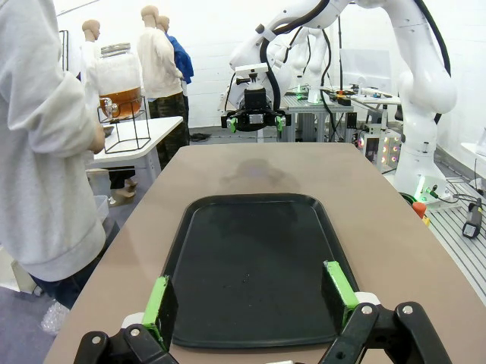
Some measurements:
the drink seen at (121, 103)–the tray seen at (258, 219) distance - 648 mm
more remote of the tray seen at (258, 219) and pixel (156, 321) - the tray seen at (258, 219)
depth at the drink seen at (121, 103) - 814 mm
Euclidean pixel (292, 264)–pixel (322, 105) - 2162 mm
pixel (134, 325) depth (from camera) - 88 mm
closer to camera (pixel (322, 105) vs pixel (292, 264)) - pixel (292, 264)
